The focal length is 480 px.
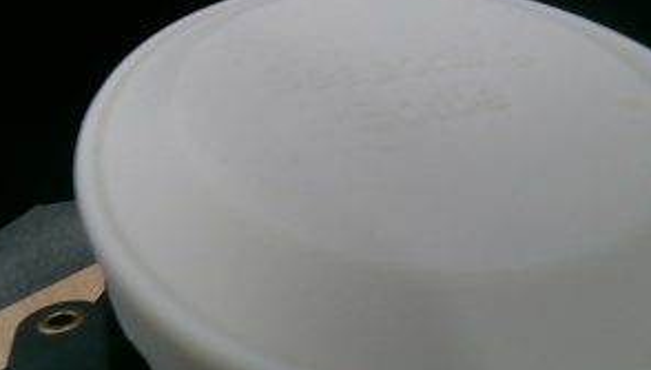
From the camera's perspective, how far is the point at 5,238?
1203 mm

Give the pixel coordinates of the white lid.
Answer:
[437,204]

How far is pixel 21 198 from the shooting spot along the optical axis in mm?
1228

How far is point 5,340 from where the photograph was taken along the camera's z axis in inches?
20.66

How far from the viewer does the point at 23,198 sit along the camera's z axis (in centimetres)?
123.2

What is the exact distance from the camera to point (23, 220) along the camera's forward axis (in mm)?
1251

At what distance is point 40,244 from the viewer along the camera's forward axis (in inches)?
46.91

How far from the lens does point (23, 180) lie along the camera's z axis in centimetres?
121.3
